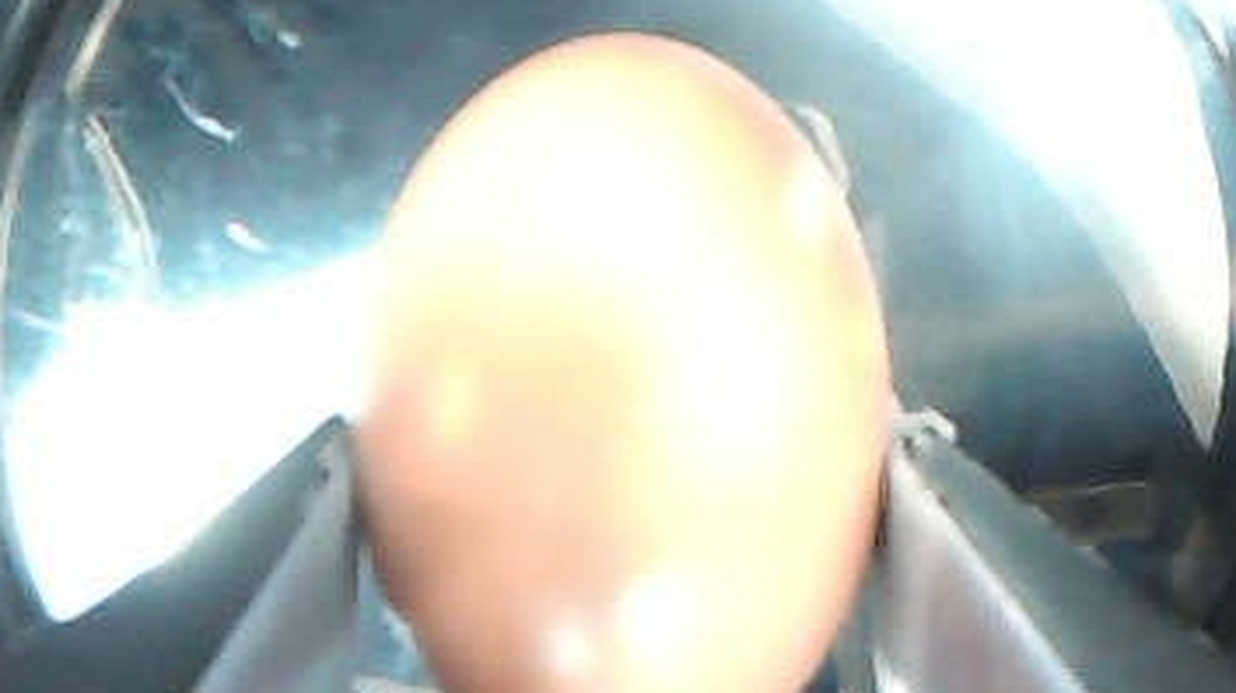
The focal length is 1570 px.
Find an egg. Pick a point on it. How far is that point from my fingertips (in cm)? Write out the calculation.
Where the fingertips would meet: at (639, 453), depth ~ 13.4 cm
Egg: at (625, 425), depth ~ 10.6 cm
Ahead = object depth - fingertip depth = 10.6 - 13.4 = -2.8 cm
Right of the fingertips ~ -0.1 cm
Down from the fingertips ~ -0.7 cm
Straight-line distance = sqrt(ahead**2 + right**2 + down**2) = sqrt((-2.8)**2 + (-0.1)**2 + (-0.7)**2) = 2.9 cm
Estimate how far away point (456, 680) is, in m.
0.113
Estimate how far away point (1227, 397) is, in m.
0.170
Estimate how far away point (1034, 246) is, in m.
0.170
